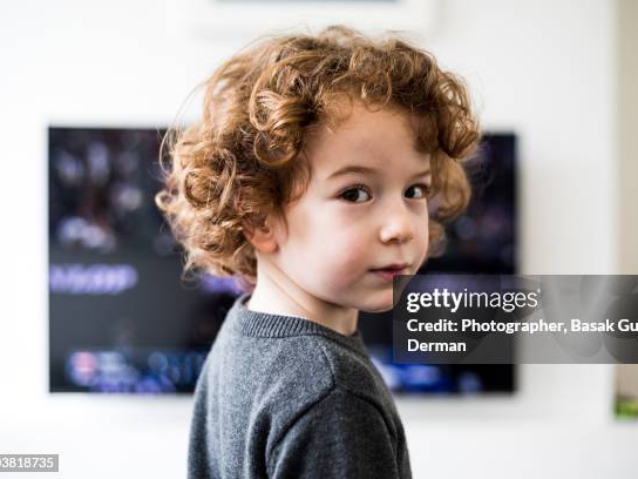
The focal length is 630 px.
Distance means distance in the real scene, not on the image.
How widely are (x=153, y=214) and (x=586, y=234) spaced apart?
1.05 metres

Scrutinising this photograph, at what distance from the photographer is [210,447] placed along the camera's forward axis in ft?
1.73

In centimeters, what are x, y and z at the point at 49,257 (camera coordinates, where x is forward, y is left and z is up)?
(146, 62, -4)

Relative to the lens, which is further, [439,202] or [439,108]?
[439,202]

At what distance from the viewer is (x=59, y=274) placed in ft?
4.77

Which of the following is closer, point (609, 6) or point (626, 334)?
point (626, 334)

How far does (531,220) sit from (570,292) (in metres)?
1.00

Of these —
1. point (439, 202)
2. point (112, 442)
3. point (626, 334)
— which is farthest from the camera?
point (112, 442)

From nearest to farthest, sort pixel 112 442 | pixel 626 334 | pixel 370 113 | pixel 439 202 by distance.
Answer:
pixel 370 113 < pixel 626 334 < pixel 439 202 < pixel 112 442

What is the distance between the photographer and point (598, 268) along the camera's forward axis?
1.51 m

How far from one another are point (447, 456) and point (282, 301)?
3.65 ft

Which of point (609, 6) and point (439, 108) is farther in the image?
point (609, 6)

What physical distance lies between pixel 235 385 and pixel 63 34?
1324 mm

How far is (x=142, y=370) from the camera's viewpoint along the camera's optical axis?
1.48 m

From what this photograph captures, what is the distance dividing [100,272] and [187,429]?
1.36ft

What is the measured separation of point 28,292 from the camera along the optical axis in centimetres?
149

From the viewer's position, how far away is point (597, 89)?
150 centimetres

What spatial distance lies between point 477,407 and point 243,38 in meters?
1.06

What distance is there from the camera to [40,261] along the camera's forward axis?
149 centimetres

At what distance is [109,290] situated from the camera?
1473mm

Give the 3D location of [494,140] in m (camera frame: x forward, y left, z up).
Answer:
(1.48, -0.42, 0.24)

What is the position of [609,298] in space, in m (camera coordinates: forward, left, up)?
(0.57, -0.27, -0.05)

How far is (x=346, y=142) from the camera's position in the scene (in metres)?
0.42
